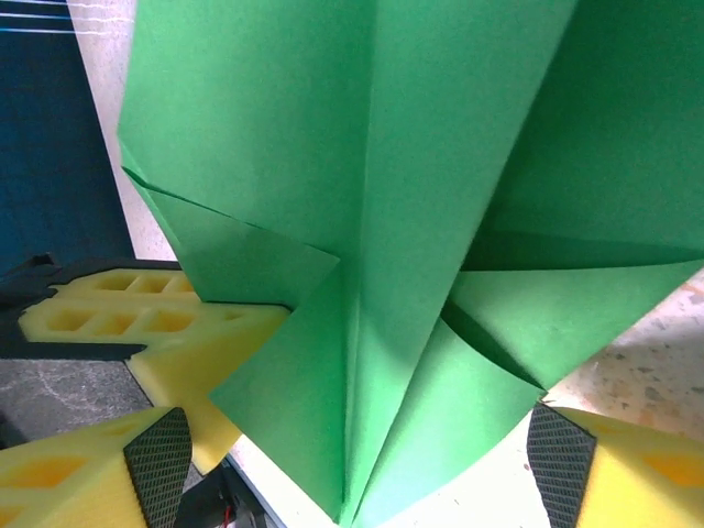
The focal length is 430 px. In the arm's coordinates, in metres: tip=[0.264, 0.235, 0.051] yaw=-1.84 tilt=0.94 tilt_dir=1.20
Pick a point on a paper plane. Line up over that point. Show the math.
Paper plane: pixel (374, 220)
Where the gripper would land: (402, 405)
Gap right in the picture ≈ -0.008 m
Gap up in the picture ≈ 0.043 m
Picture right, in the arm's axes = (cos(yaw), sin(yaw)) = (cos(-1.84), sin(-1.84)) = (-0.266, -0.964)
Picture up, in the arm's axes = (-sin(yaw), cos(yaw)) = (0.964, -0.266)
Move = gap right · picture right + gap up · picture up = -0.008 · (-0.266, -0.964) + 0.043 · (0.964, -0.266) = (0.044, -0.004) m
New position = tip + move = (0.264, 0.235) + (0.044, -0.004) = (0.308, 0.231) m
Distance to move = √(0.044² + (-0.004)²) = 0.044 m
Already lined up (within 0.02 m)? 0.044 ≥ 0.02, so no
